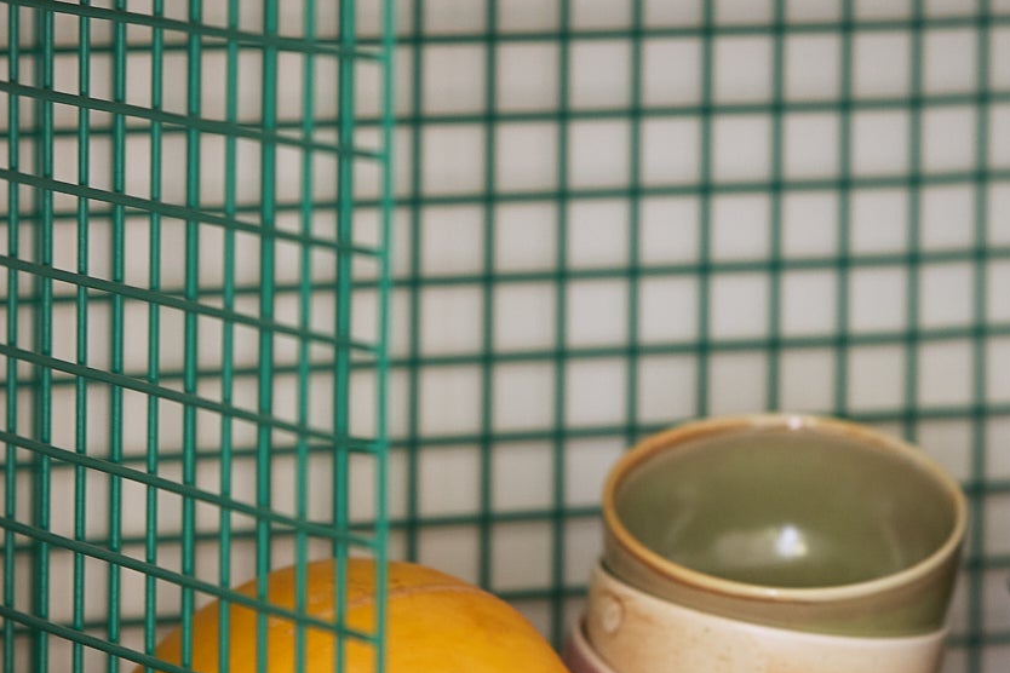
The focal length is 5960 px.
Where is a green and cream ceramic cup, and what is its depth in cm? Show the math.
Location: (788, 524)
Endpoints: (604, 500), (958, 548)
Size in pixels = √((958 − 604)² + (548 − 500)²) = 357 px
Real size ≈ 9.8 cm
Distance = focal length × real size ÷ size in pixels = 5960 × 9.8 ÷ 357 = 163.6 cm
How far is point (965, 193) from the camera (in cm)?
180.5
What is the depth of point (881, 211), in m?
1.790
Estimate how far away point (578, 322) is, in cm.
174.1
